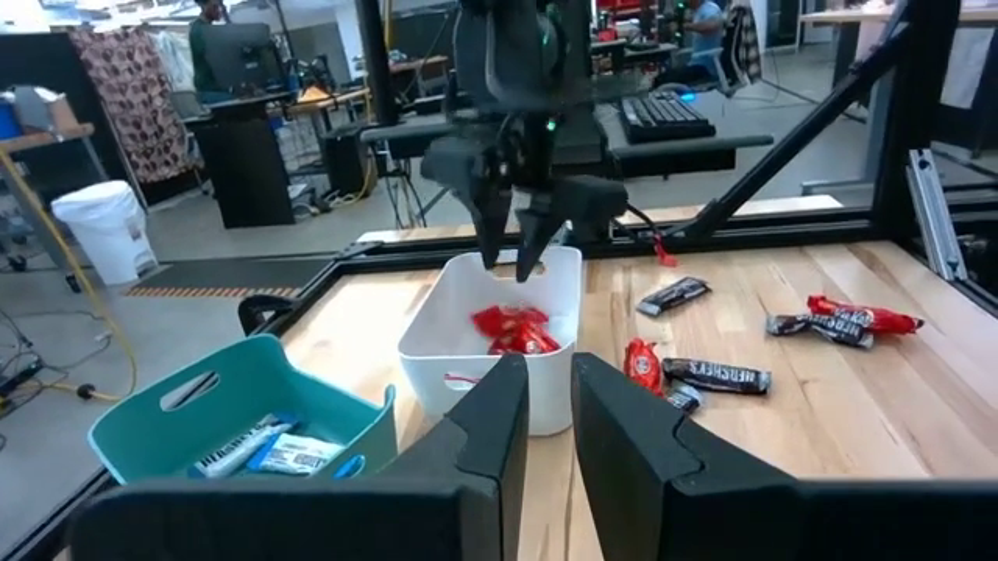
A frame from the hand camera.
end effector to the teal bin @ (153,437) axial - 23 cm.
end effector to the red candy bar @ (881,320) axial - 30 cm.
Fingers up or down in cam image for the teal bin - Down.
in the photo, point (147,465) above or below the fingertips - Below.
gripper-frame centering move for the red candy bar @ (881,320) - 31 cm to the right and 12 cm down.
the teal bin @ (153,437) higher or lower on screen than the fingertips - Lower.
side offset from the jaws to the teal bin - 28 cm to the left.
